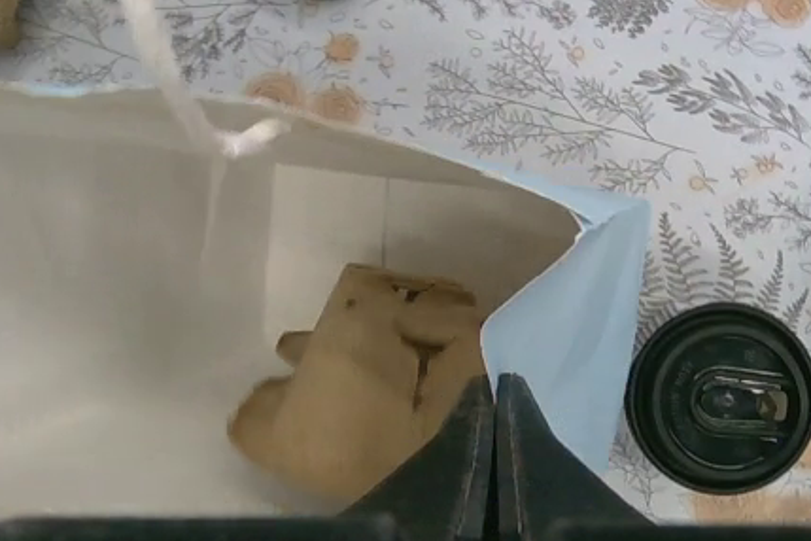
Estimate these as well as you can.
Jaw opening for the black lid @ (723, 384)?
Around 87 millimeters
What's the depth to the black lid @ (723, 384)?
Around 338 millimeters
